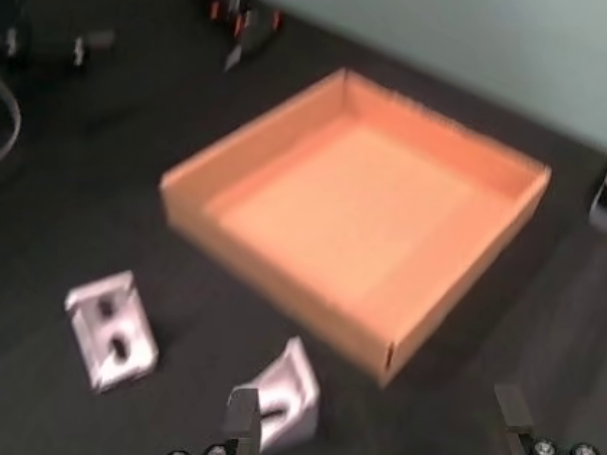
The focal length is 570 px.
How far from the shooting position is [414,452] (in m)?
0.308

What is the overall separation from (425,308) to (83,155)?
1.022 ft

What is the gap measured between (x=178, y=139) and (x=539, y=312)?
0.320m

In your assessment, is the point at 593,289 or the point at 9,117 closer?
the point at 593,289

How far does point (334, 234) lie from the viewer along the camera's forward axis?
1.367ft

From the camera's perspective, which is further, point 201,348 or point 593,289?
point 593,289

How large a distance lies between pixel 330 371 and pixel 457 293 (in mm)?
97

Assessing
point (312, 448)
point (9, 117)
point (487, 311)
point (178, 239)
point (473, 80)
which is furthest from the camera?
point (473, 80)

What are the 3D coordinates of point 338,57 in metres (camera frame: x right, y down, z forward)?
(0.038, -0.181, 0.596)

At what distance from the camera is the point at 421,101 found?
0.542 metres

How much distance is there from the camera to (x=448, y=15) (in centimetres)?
83.9

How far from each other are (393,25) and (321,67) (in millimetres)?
401

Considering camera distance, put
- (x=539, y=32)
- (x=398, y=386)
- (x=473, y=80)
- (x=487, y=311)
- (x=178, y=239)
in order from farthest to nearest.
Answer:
(x=473, y=80)
(x=539, y=32)
(x=178, y=239)
(x=487, y=311)
(x=398, y=386)

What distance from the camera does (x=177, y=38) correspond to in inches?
24.13

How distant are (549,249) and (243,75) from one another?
0.333 meters

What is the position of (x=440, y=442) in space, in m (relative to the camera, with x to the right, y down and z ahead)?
(0.075, 0.118, 0.312)

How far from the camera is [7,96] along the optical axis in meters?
0.431

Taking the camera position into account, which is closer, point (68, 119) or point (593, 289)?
point (593, 289)

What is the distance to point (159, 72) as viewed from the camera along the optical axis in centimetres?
56.5

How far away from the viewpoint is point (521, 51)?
790 millimetres

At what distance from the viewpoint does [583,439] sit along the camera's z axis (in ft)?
1.029

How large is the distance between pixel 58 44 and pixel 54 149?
104 millimetres

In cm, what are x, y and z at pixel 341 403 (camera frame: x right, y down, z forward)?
(2.2, 10.0, 32.7)
